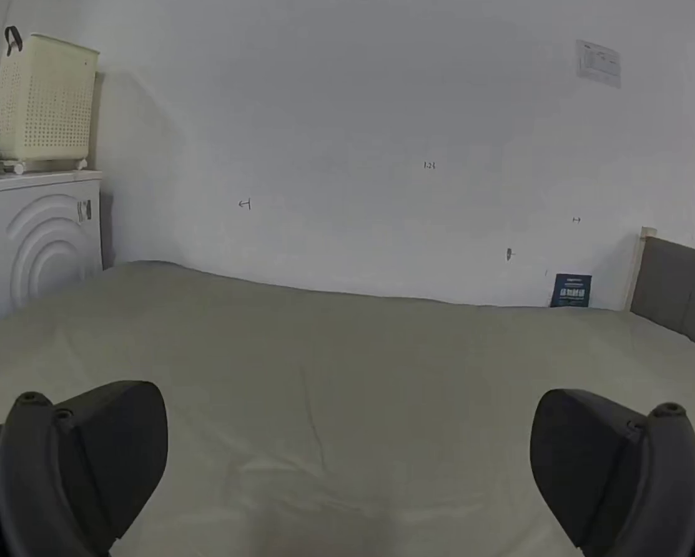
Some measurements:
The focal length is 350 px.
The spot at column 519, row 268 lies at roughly 1.23m from the camera.
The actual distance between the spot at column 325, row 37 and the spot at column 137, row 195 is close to 0.96m.
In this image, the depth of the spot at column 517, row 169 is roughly 1.13m.
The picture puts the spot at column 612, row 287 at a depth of 1.23m.
